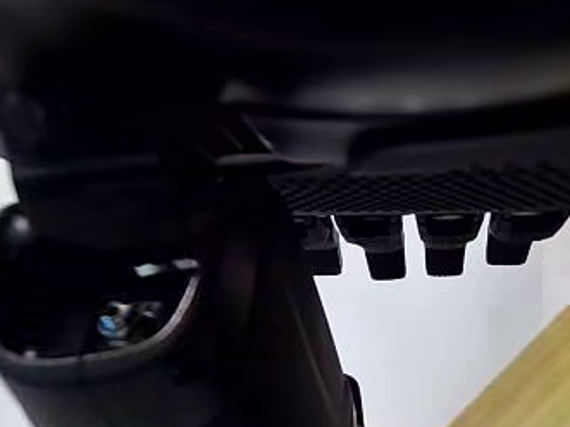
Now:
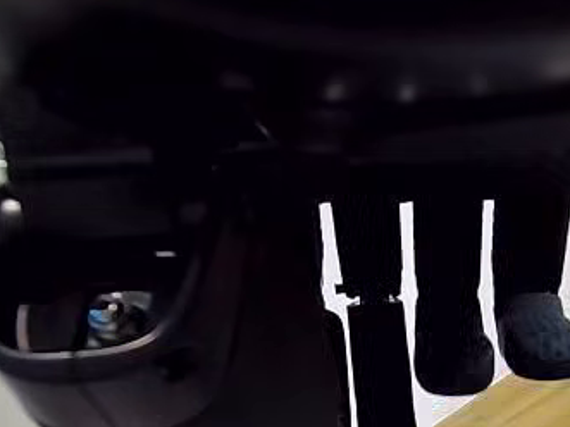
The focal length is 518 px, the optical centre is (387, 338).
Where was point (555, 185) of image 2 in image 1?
on the gripper
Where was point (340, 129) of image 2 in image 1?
on the gripper
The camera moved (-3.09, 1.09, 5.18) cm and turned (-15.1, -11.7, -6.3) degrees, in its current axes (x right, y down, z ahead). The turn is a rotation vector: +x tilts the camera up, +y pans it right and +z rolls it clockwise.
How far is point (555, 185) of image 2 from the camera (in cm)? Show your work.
Match in image 1: it moves with the camera, so can't triangulate
Depth ~ 6.9 cm
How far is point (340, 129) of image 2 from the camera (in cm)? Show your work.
Match in image 1: it moves with the camera, so can't triangulate
Depth ~ 5.4 cm
